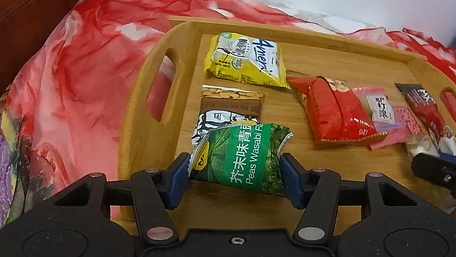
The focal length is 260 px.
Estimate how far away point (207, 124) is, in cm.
18.2
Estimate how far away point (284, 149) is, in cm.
19.3
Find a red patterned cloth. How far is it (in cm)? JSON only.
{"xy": [83, 58], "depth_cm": 27.2}
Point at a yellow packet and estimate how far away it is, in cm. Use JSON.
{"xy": [246, 60], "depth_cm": 23.9}
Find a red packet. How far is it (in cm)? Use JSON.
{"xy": [328, 113], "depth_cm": 18.3}
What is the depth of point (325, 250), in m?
0.053
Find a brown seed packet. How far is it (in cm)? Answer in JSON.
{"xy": [230, 103], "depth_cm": 20.3}
